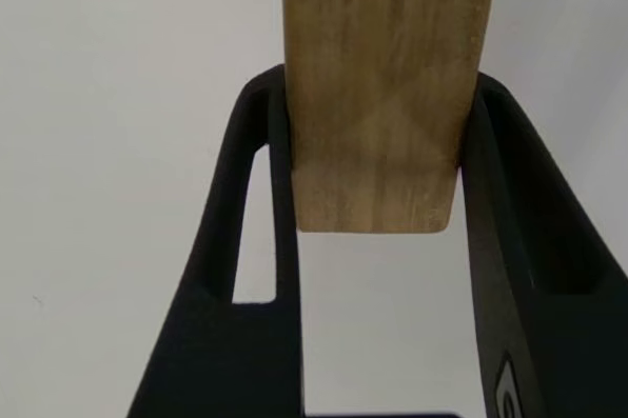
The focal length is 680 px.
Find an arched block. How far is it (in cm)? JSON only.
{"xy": [387, 36], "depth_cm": 9.6}
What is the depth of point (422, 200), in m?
0.117
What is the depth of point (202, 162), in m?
0.313
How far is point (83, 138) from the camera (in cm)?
31.3
